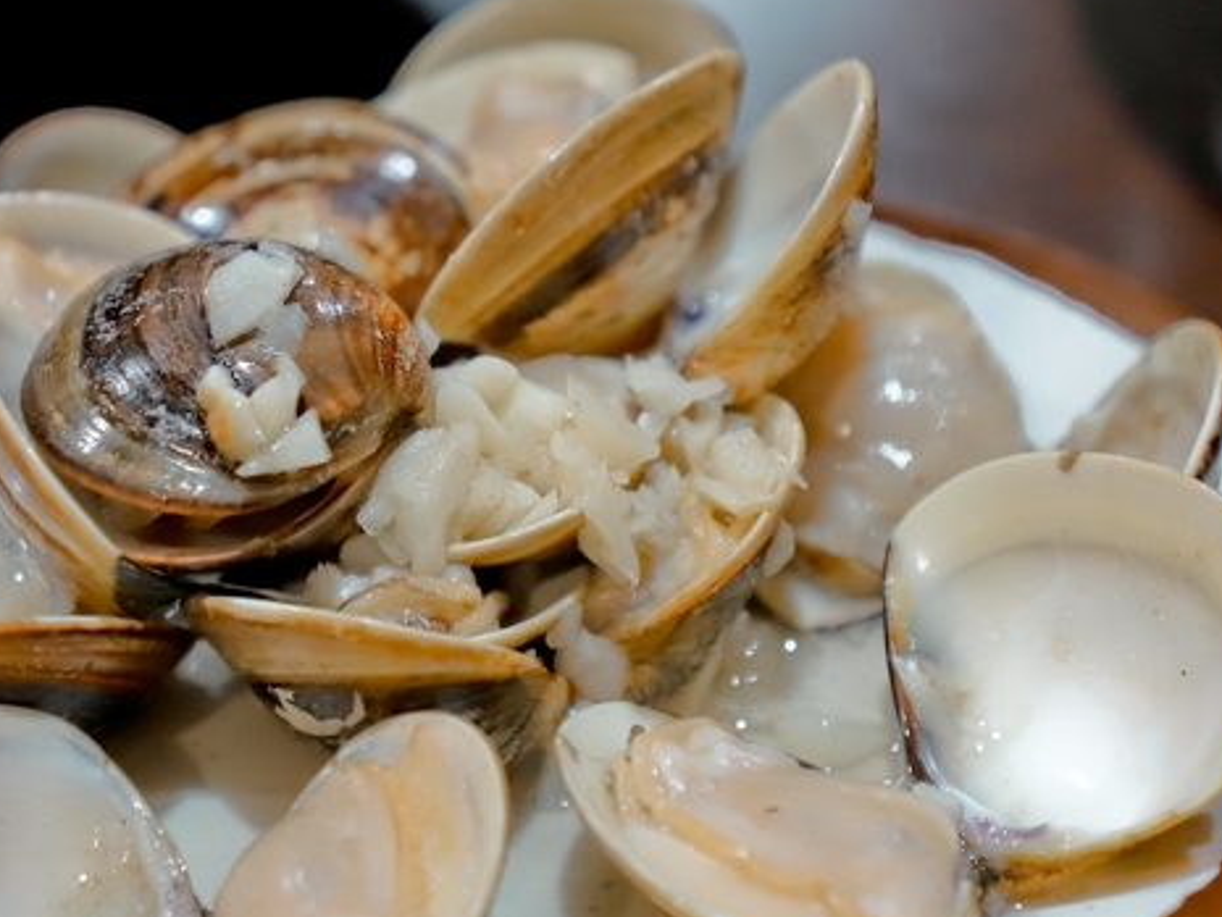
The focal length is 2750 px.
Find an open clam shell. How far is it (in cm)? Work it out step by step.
Pixel: (1084, 652)
Edges: (1023, 868), (1131, 458)
Span in pixels = sqrt((1131 - 1023)^2 + (868 - 458)^2) = 424 px
Real span ≈ 4.3 cm
Distance = focal length * real span / span in pixels = 2750 * 4.3 / 424 = 27.9 cm
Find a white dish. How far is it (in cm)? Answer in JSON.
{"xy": [235, 765], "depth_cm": 29.0}
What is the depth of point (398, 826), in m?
0.260
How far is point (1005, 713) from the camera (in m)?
0.280
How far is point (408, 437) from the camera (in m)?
0.288
